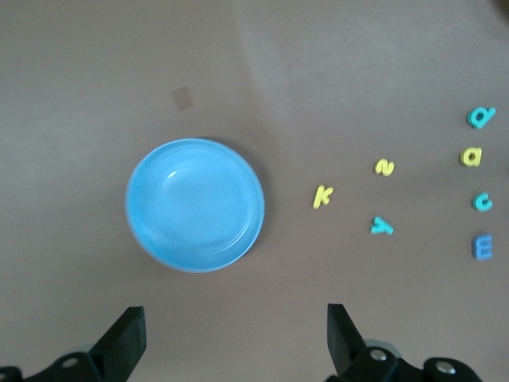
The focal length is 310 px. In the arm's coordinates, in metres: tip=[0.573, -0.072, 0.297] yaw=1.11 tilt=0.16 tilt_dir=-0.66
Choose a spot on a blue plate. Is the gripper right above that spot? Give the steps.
Blue plate: at (195, 206)
Going straight down, the gripper lands at: (255, 190)
Offset right in the picture ≈ -0.091 m
Offset up in the picture ≈ -0.026 m
Picture right, in the arm's axes = (cos(yaw), sin(yaw)) = (cos(1.11), sin(1.11)) = (0.445, 0.896)
Picture up, in the arm's axes = (-sin(yaw), cos(yaw)) = (-0.896, 0.445)
Move = offset right × picture right + offset up × picture up = -0.091 × (0.445, 0.896) + (-0.026) × (-0.896, 0.445) = (-0.017, -0.093) m
Target = tip + move = (0.573, -0.072) + (-0.017, -0.093) = (0.556, -0.165) m
Distance to move = √((-0.017)² + (-0.093)²) = 0.095 m
Lined up (within 0.02 m)? 0.095 ≥ 0.02, so no
